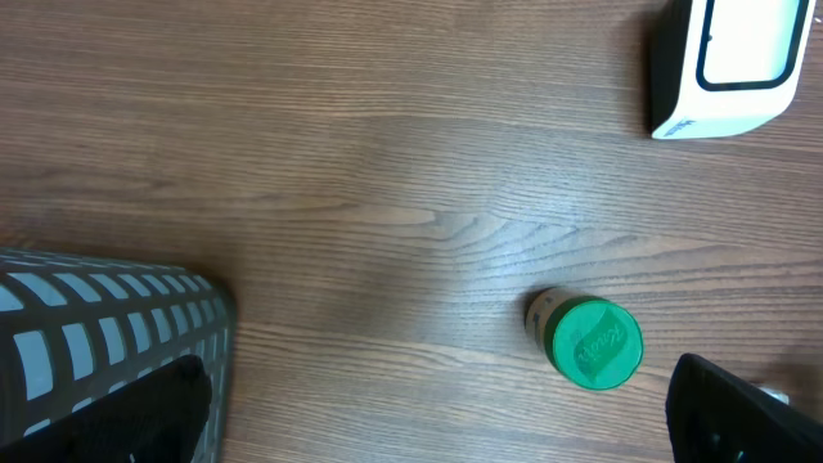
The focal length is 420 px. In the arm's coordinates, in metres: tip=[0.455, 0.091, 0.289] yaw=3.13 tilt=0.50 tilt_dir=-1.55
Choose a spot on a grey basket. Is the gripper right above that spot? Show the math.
Grey basket: at (104, 317)
Spot straight below the gripper: (416, 283)
Gap right in the picture ≈ -0.150 m
Gap up in the picture ≈ -0.004 m
Picture right, in the arm's axes = (cos(yaw), sin(yaw)) = (cos(3.13), sin(3.13)) = (-1.000, 0.012)
Picture up, in the arm's axes = (-sin(yaw), cos(yaw)) = (-0.012, -1.000)
Move = gap right × picture right + gap up × picture up = -0.150 × (-1.000, 0.012) + (-0.004) × (-0.012, -1.000) = (0.150, 0.002) m
New position = tip + move = (0.455, 0.091) + (0.150, 0.002) = (0.605, 0.093) m
Length of the move = √(0.150² + 0.002²) = 0.150 m
Lined up (within 0.02 m)? 0.150 ≥ 0.02, so no
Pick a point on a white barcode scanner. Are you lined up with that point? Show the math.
White barcode scanner: at (727, 43)
Spot straight below the gripper: (416, 283)
Gap right in the picture ≈ 0.231 m
Gap up in the picture ≈ 0.188 m
Picture right, in the arm's axes = (cos(yaw), sin(yaw)) = (cos(3.13), sin(3.13)) = (-1.000, 0.012)
Picture up, in the arm's axes = (-sin(yaw), cos(yaw)) = (-0.012, -1.000)
Move = gap right × picture right + gap up × picture up = 0.231 × (-1.000, 0.012) + 0.188 × (-0.012, -1.000) = (-0.233, -0.185) m
New position = tip + move = (0.455, 0.091) + (-0.233, -0.185) = (0.222, -0.094) m
Length of the move = √((-0.233)² + (-0.185)²) = 0.298 m
Lined up (within 0.02 m)? 0.298 ≥ 0.02, so no
